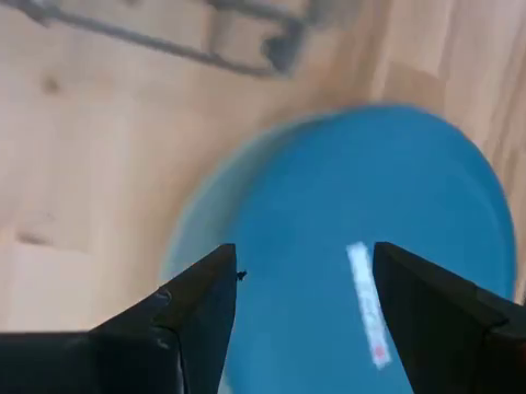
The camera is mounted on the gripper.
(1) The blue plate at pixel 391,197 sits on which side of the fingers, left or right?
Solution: right
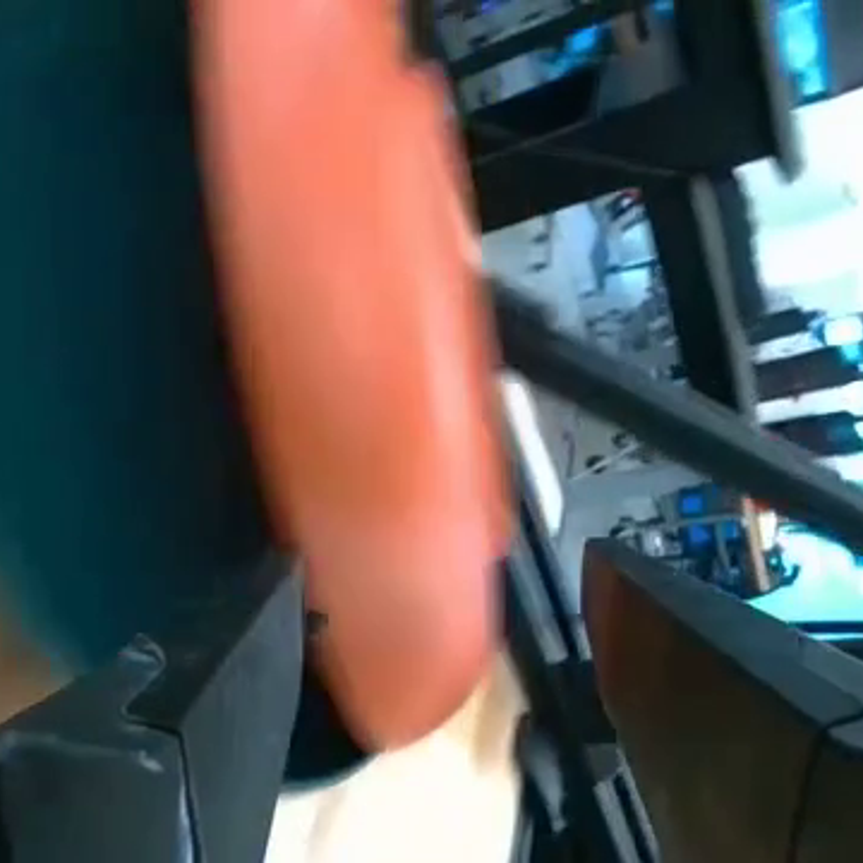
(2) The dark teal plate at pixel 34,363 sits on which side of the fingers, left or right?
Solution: left
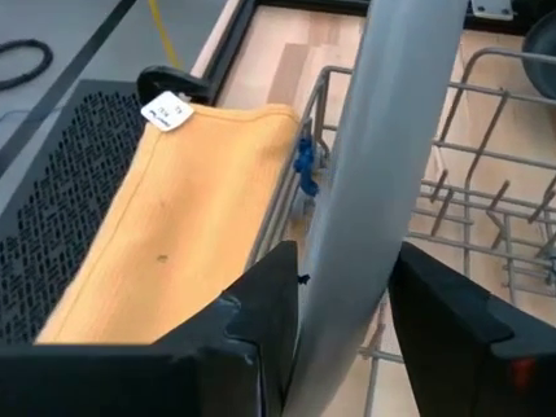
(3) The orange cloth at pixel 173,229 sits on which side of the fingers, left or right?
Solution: left
